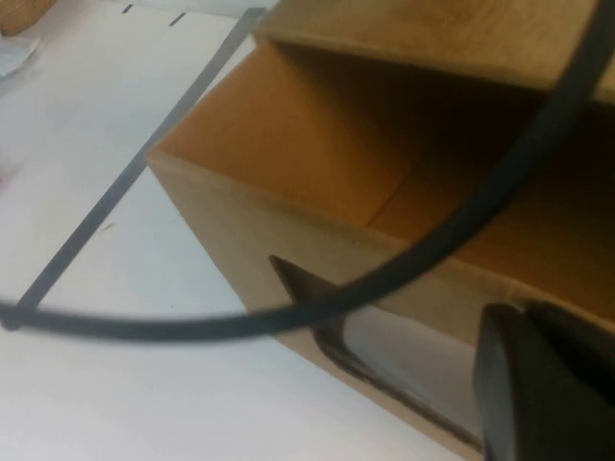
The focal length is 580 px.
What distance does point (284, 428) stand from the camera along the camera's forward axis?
426 millimetres

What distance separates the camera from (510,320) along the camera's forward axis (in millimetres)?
100

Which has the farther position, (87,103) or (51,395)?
(87,103)

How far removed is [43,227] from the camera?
2.183ft

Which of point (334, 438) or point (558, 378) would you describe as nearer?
point (558, 378)

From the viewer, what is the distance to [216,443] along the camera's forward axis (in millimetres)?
433

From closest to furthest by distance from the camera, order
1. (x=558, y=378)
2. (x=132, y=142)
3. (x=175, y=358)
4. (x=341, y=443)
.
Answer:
(x=558, y=378) → (x=341, y=443) → (x=175, y=358) → (x=132, y=142)

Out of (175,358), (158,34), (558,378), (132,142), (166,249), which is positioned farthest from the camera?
(158,34)

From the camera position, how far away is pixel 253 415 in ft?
1.442

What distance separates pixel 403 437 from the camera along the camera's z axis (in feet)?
1.304

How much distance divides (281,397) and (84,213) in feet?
1.138

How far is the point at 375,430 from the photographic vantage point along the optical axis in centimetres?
40.8

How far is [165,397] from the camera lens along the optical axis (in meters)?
0.472

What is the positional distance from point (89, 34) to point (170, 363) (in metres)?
0.700

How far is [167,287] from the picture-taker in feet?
1.824

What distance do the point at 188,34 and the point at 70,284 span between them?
1.453 ft

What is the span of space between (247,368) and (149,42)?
60.5 centimetres

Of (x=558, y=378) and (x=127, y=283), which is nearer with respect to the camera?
(x=558, y=378)

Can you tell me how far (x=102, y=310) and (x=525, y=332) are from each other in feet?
1.704

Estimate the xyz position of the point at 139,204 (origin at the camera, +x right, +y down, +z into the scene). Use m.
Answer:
(-0.177, -0.037, 0.646)

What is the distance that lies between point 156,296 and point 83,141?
0.312 meters

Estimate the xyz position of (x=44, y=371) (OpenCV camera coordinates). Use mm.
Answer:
(-230, 121, 529)

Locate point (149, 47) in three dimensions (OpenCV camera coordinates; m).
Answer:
(-0.225, -0.284, 0.874)
